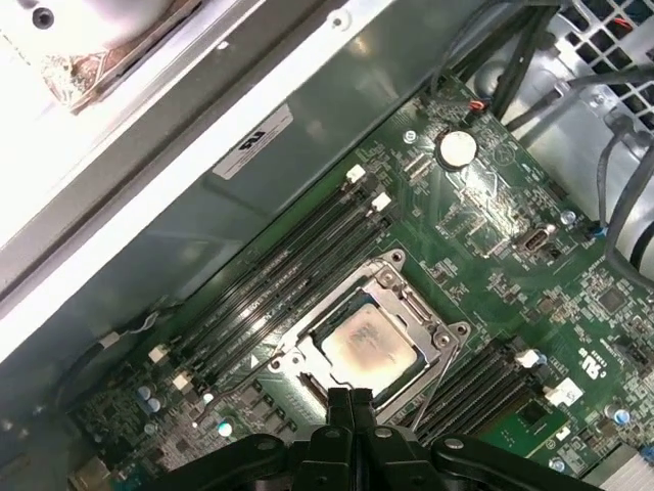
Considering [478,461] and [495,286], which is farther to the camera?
[495,286]

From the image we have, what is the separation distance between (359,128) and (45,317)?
0.556 ft

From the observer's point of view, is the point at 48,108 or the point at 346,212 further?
the point at 48,108

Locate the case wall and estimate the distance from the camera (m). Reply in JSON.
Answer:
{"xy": [388, 82], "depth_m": 0.183}

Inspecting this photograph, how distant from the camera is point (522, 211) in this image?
0.231 meters

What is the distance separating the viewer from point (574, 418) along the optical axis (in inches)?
8.99

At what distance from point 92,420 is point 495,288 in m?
0.250

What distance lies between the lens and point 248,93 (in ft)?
0.288

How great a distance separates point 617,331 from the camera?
228 mm

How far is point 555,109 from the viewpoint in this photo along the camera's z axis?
0.801ft

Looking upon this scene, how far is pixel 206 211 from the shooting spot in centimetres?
14.6

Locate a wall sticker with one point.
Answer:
(255, 142)

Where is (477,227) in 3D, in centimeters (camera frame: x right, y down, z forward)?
(8.8, -1.3, 23.2)

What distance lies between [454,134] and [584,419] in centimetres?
17.8

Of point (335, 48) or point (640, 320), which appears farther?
point (640, 320)

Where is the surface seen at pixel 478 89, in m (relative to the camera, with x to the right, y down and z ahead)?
(0.095, -0.099, 0.248)

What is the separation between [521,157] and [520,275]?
6.8 centimetres

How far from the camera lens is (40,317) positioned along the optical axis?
0.090 m

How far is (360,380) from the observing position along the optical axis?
8.92 inches
